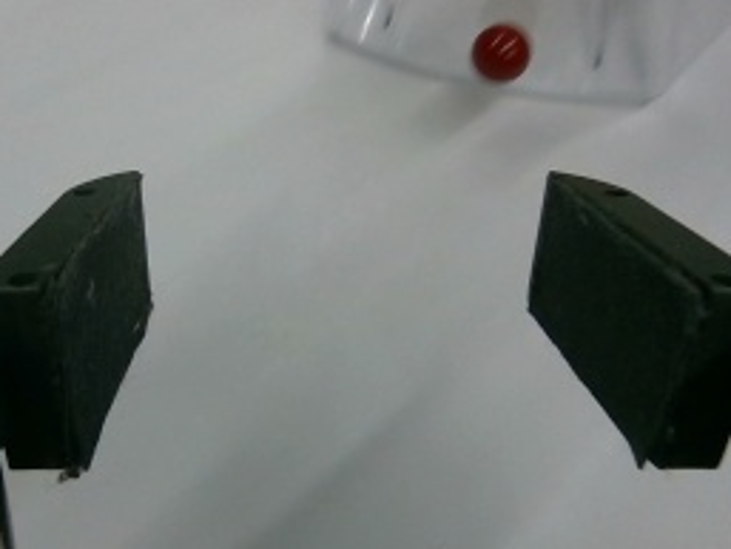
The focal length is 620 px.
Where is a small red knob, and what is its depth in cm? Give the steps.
Location: (502, 49)
Endpoints: (473, 52), (530, 52)
Apparent span = 530 − 473 = 57 px
Actual span ≈ 1.6 cm
Distance = focal length × actual span / apparent span = 620 × 1.6 / 57 = 17.4 cm
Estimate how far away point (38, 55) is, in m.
0.228
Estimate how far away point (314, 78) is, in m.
0.220
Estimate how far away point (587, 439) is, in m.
0.157
